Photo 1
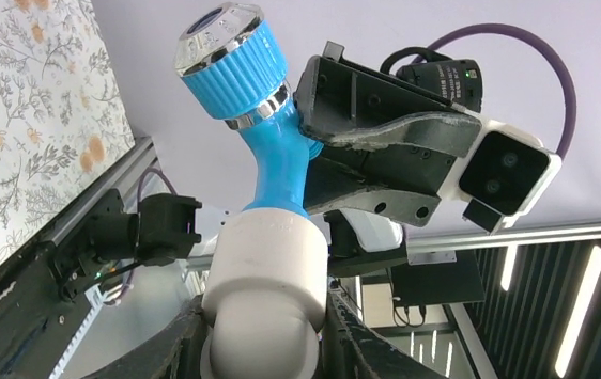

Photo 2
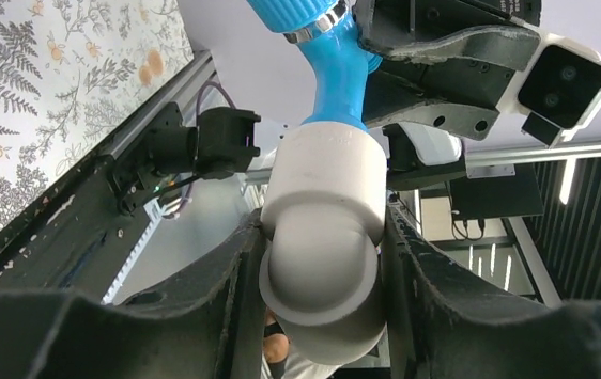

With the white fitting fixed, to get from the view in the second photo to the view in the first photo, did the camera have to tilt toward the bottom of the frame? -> No
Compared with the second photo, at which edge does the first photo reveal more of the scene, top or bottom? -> Top
